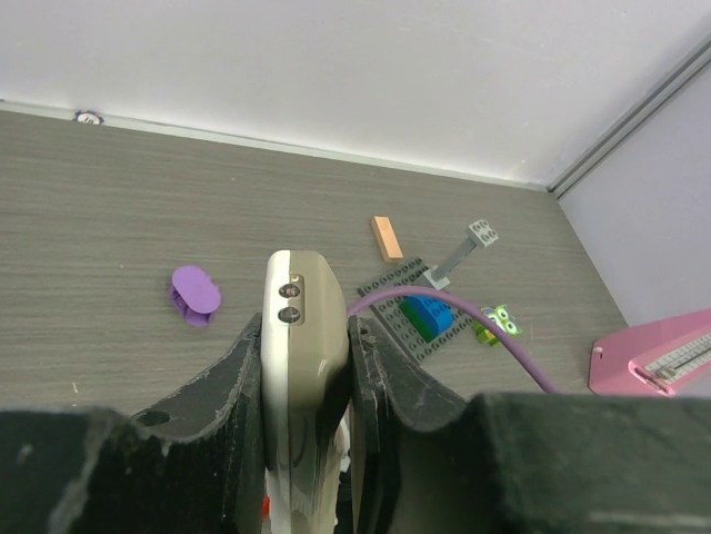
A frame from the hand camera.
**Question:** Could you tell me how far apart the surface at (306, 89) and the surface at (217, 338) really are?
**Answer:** Looks like 39.5 cm.

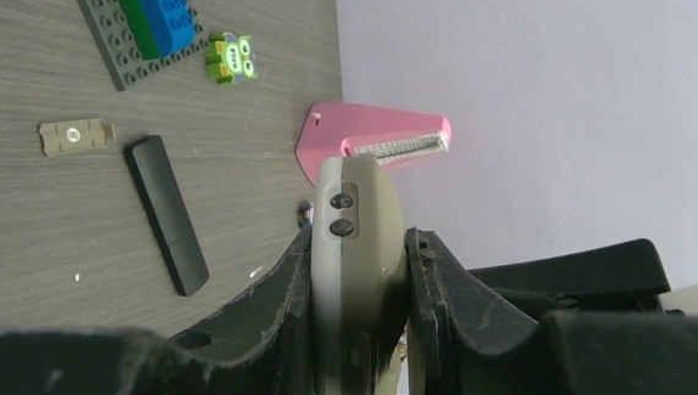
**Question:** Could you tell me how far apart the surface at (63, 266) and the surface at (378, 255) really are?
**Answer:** Looks like 36.4 cm.

